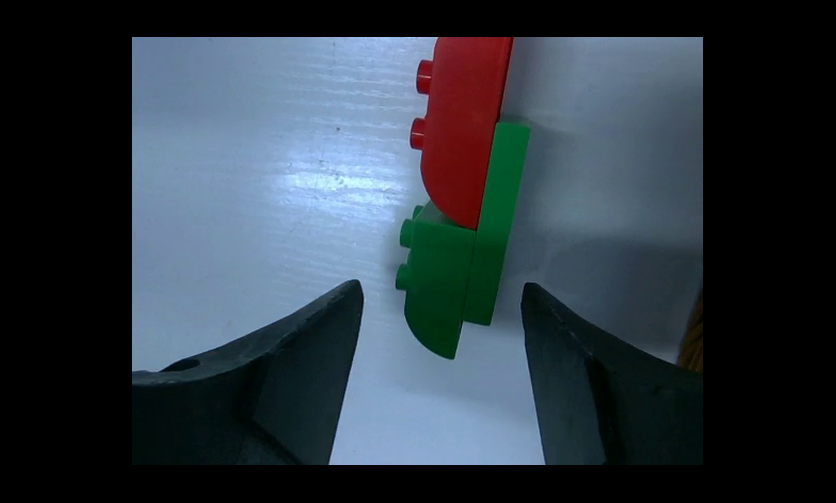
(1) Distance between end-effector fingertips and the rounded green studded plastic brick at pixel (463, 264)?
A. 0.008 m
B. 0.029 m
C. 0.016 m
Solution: B
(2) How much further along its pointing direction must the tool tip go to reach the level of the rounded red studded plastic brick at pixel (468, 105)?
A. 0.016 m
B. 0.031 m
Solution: A
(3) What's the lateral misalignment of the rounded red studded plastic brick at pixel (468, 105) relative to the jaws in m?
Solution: 0.009 m right
